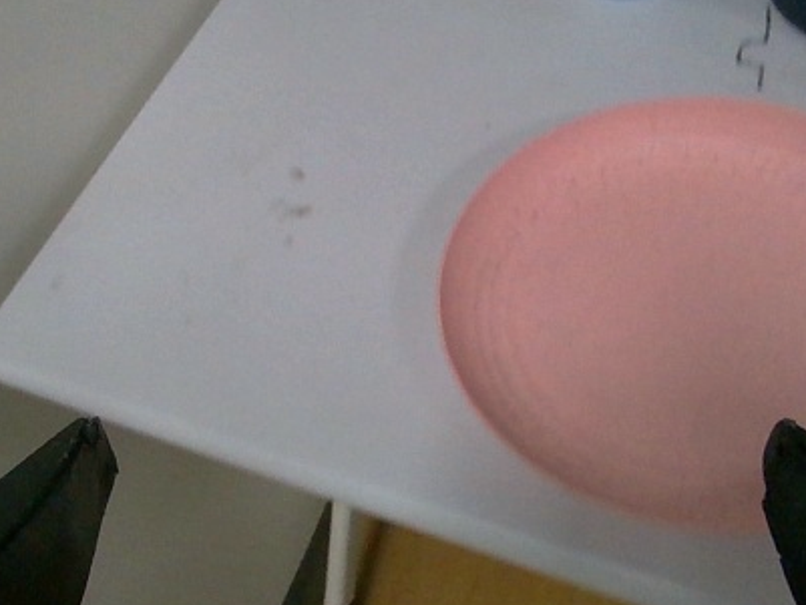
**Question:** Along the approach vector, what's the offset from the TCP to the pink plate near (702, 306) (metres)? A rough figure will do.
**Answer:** roughly 0.24 metres

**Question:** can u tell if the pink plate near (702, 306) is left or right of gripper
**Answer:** right

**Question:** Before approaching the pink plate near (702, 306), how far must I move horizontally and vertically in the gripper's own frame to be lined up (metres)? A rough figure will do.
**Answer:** 0.16 metres right and 0.14 metres down

